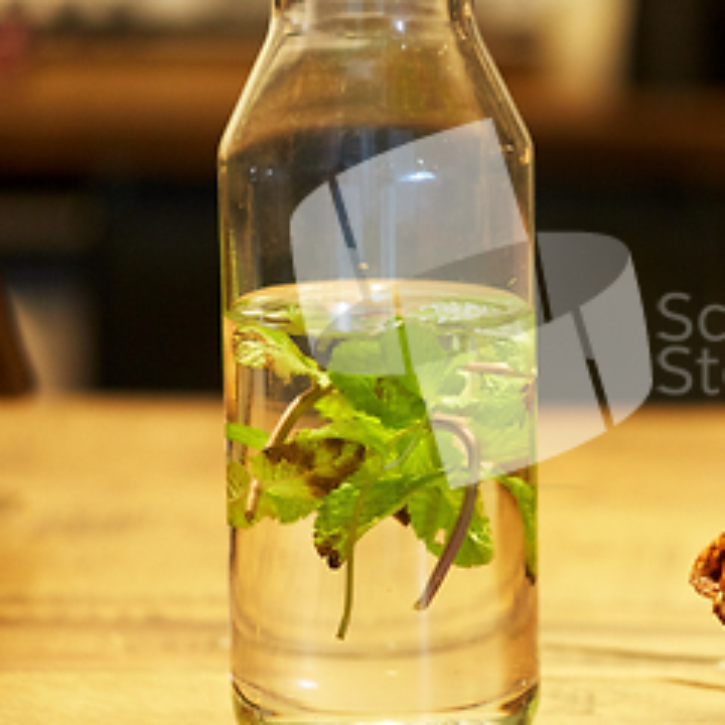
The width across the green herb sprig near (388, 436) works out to 83 mm.
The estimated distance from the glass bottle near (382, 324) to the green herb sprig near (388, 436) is 33 mm.
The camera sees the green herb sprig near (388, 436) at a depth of 757 mm.
